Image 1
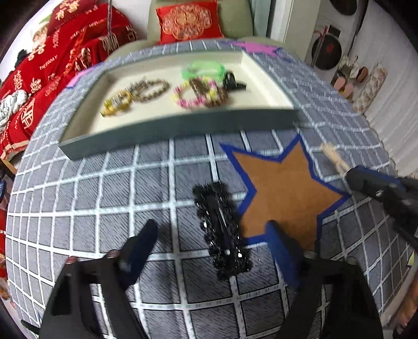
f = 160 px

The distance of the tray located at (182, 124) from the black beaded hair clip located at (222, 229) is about 103mm.
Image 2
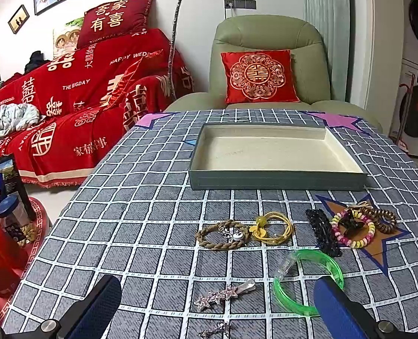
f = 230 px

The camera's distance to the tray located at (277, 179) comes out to 332mm.
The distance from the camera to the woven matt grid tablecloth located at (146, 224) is 299mm.
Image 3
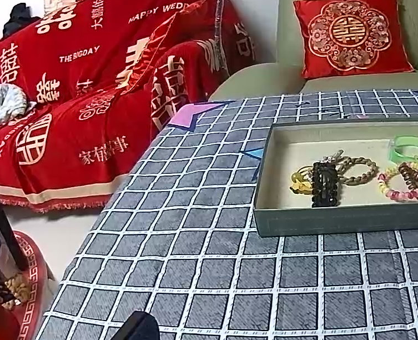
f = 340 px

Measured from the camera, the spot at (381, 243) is 290mm away.
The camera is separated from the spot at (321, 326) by 235mm.
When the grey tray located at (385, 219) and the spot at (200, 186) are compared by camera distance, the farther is the spot at (200, 186).
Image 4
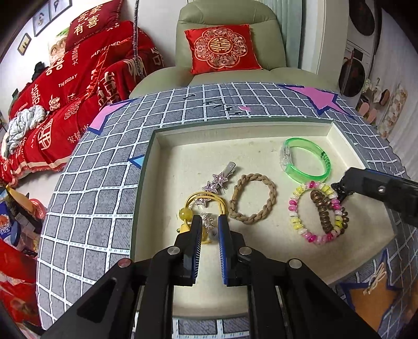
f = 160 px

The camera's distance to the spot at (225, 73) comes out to 720mm.
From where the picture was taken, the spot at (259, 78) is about 651mm away.
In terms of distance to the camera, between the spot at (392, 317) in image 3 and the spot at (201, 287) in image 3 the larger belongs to the spot at (201, 287) in image 3.
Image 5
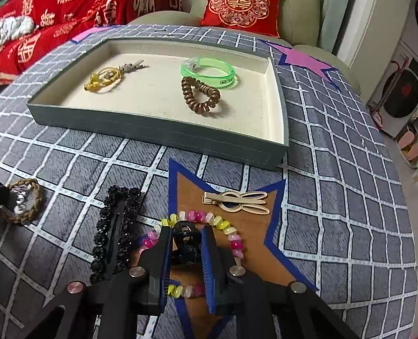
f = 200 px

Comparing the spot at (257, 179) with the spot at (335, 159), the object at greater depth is the spot at (335, 159).
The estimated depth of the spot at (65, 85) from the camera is 219mm.
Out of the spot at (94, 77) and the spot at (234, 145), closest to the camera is the spot at (234, 145).
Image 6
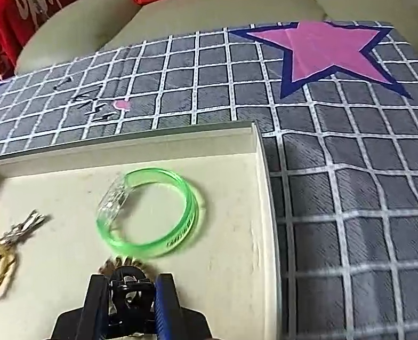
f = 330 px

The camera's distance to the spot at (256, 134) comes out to 254mm.
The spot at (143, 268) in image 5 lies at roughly 71mm from the camera.
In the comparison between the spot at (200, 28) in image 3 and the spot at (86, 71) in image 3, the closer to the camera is the spot at (200, 28) in image 3.
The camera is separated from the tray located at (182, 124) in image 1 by 149mm.
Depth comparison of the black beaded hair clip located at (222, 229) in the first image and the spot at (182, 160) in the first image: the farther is the spot at (182, 160) in the first image.
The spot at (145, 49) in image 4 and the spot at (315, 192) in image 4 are 1441mm apart.
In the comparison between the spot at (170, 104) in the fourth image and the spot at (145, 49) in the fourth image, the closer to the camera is the spot at (170, 104) in the fourth image.
